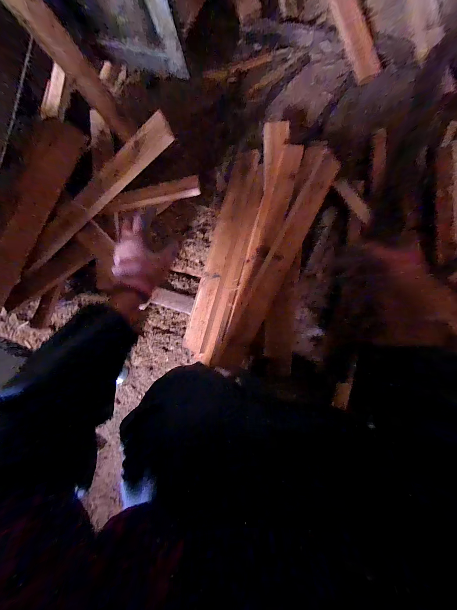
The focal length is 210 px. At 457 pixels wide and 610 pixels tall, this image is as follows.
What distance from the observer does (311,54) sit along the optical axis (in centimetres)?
50.6

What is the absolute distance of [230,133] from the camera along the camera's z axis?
1.787 ft

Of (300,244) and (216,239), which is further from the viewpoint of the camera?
(216,239)

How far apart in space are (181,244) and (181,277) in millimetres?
88

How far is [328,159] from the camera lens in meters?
0.43

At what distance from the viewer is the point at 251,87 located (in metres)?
0.53

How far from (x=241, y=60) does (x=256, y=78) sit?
0.06 m

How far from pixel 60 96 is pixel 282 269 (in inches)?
28.86

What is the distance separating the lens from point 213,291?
0.49m

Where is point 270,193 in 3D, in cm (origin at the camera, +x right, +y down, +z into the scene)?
(8.6, -23.0, 43.8)

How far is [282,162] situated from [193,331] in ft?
1.35

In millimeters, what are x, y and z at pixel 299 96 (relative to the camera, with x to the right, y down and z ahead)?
(174, -511, 521)

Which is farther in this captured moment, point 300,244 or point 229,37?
point 229,37

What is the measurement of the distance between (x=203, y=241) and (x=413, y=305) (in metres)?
0.46

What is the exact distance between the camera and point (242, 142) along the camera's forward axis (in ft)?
1.76

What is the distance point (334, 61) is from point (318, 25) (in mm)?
92

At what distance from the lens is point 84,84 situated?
44.4 centimetres

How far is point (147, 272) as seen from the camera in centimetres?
32.3

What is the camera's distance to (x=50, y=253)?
0.55m

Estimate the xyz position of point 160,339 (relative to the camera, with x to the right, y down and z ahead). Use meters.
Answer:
(-0.184, 0.093, 0.573)

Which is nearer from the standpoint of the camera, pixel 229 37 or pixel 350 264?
pixel 350 264
